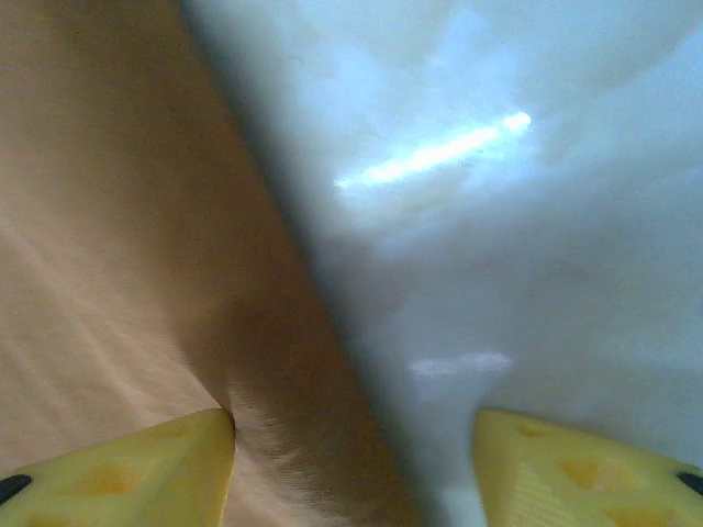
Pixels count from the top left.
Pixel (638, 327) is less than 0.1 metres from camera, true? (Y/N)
Y
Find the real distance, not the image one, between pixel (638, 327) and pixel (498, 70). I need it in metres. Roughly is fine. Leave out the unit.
0.05
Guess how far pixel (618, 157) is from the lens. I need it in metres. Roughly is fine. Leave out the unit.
0.06
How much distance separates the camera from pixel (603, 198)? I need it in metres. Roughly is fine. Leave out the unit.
0.06
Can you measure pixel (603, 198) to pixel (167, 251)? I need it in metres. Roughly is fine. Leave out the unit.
0.07
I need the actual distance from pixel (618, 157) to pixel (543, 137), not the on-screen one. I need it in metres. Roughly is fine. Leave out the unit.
0.01
